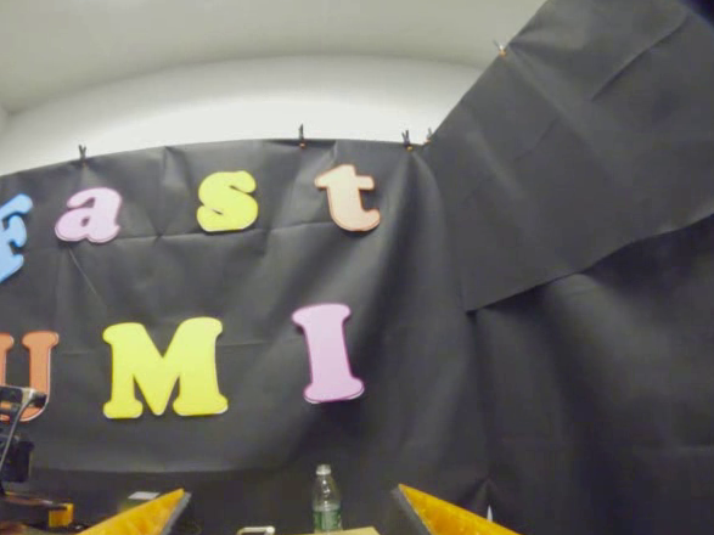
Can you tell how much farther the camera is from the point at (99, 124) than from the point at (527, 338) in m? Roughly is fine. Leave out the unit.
0.9

